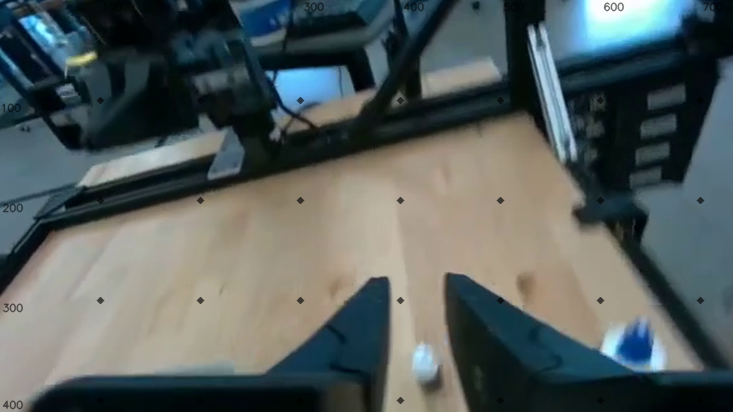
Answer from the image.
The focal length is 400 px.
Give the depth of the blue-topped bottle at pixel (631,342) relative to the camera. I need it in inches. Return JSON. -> {"result_in": 7.0}
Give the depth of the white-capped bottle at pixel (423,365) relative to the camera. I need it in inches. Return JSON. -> {"result_in": 10.5}
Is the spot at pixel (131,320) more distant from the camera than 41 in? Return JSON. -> {"result": false}
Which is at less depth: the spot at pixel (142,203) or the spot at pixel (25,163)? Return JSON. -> {"result": "spot at pixel (142,203)"}
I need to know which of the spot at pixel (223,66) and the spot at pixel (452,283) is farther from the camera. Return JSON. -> {"result": "spot at pixel (223,66)"}
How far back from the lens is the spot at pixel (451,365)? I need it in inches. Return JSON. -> {"result_in": 11.8}
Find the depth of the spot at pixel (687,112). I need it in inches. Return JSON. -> {"result_in": 19.9}
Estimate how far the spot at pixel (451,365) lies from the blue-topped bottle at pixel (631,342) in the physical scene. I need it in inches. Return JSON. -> {"result_in": 5.8}
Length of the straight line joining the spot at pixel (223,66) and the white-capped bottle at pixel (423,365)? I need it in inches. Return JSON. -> {"result_in": 10.3}
